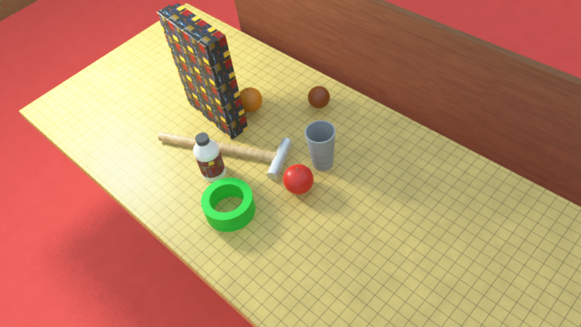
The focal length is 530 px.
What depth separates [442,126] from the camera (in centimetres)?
153.8

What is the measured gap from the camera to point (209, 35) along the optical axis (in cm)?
111.4

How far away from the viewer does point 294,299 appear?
3.363 ft

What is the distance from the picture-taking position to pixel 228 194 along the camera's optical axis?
3.910 feet

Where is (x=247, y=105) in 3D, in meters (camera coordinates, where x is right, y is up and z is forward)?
(-0.109, 0.147, 1.327)

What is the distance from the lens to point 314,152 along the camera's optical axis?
1164mm

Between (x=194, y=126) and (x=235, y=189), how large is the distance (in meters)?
0.27

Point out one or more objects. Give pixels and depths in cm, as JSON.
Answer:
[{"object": "bottle", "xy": [209, 157], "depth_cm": 116.9}, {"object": "cup", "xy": [321, 149], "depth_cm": 114.7}, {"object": "hammer", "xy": [240, 151], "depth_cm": 125.5}, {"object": "ball", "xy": [318, 96], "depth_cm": 130.7}]

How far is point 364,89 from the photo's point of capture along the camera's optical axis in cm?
168.9

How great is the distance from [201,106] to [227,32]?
362mm

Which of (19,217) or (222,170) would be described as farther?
(19,217)

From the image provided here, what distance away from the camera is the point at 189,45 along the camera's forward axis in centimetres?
115.5

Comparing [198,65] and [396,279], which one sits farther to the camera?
[198,65]

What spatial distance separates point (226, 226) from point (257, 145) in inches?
9.98

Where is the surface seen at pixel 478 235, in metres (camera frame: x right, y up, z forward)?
(0.383, -0.147, 1.070)

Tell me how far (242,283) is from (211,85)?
0.45 meters

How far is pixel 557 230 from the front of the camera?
3.475 feet

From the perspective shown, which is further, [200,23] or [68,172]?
[68,172]
